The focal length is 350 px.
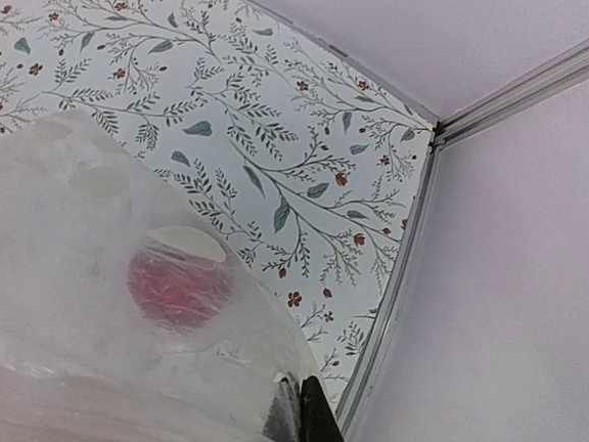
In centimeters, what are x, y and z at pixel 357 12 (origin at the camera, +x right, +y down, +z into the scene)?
(8.0, -26.4, 38.5)

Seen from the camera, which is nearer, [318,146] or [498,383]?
[498,383]

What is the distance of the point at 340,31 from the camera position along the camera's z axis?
423 mm

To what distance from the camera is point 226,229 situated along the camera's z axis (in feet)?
1.153

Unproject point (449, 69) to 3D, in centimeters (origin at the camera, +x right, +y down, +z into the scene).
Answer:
(21.0, -20.4, 40.8)

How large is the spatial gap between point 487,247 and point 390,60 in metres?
0.280

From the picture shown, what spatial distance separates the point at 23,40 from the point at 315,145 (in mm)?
392

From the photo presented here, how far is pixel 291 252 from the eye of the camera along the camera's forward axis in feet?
1.223

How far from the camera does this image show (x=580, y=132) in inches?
11.01

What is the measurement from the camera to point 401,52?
1.371ft

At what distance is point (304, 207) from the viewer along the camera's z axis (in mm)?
386

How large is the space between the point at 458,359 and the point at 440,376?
0.028 metres

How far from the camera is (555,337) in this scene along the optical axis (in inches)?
9.11

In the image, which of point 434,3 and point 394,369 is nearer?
point 434,3

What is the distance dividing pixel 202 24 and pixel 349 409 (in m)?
0.501

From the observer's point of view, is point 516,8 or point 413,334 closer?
point 516,8

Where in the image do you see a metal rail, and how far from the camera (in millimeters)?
(396,274), 418 millimeters

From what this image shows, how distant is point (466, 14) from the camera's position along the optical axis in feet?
1.051
